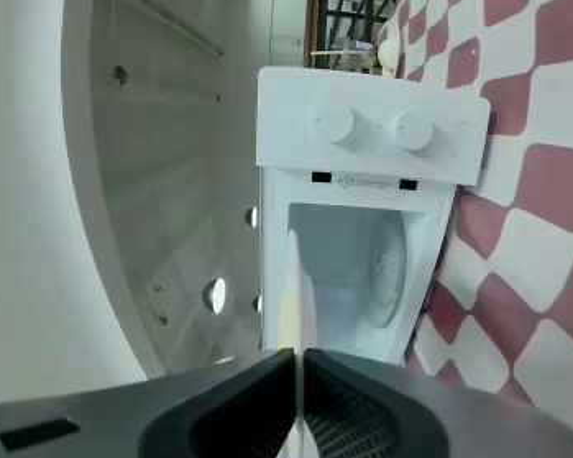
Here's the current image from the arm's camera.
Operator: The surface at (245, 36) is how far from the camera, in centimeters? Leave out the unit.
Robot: 442.1
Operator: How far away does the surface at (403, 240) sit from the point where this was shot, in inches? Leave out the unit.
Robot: 13.7
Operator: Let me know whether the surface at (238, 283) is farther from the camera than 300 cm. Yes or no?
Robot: yes
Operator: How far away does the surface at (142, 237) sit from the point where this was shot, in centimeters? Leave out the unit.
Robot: 326.2
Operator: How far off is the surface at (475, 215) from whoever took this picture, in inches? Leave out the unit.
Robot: 9.8
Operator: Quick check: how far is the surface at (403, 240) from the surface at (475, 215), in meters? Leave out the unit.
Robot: 0.115
